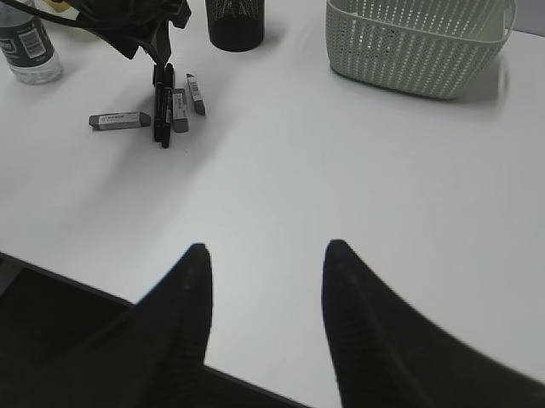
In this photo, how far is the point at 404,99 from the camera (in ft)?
1.65

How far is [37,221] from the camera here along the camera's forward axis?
0.39 metres

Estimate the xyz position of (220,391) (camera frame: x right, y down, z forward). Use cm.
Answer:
(-4.1, 15.7, 32.5)

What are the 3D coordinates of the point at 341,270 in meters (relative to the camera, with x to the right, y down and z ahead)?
(0.016, 0.020, 0.099)

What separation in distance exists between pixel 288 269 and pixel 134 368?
0.989ft

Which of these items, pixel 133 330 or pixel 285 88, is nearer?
pixel 133 330

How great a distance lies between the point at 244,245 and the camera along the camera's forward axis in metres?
0.37

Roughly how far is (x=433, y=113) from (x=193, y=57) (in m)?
0.30

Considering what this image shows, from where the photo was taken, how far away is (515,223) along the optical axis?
1.299ft

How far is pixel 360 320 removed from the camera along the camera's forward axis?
0.274 feet

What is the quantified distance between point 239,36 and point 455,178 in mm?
316

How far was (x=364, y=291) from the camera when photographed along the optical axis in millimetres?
90

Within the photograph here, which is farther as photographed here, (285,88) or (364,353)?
(285,88)

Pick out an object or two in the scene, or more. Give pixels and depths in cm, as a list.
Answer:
- pen holder (234, 20): 52.5 cm

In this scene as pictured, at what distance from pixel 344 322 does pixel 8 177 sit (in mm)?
425

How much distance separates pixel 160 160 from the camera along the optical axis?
0.43 metres

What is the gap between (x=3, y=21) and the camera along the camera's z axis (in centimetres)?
43.6

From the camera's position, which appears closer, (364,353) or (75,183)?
(364,353)
